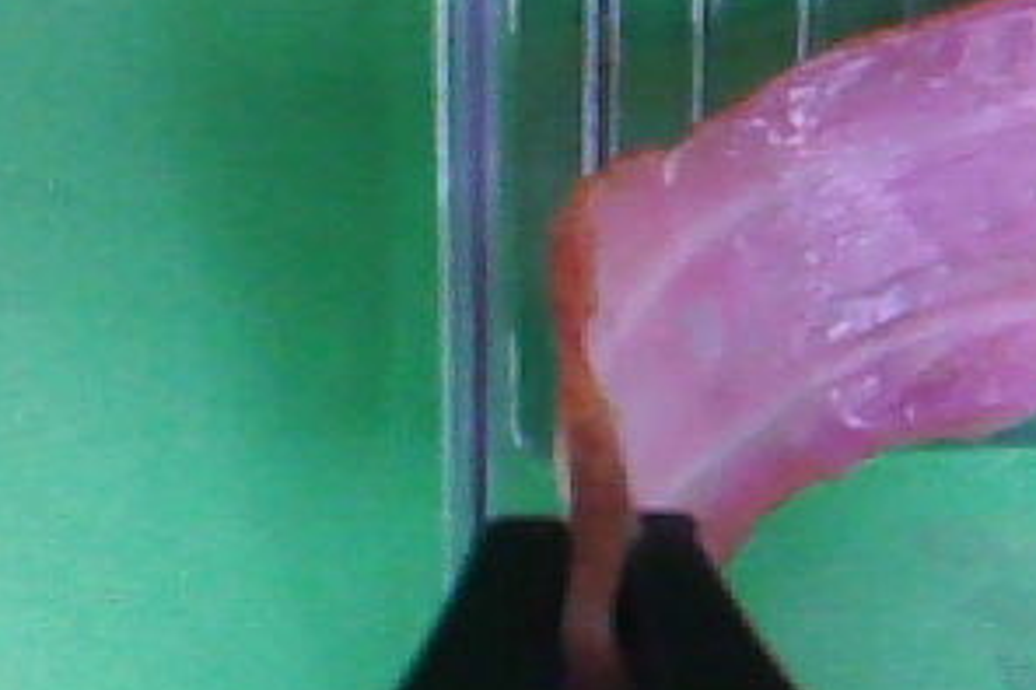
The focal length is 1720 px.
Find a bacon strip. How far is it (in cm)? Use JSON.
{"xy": [915, 281], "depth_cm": 17.5}
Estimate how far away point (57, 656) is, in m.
0.19
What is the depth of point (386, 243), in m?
0.18
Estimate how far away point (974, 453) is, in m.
0.20
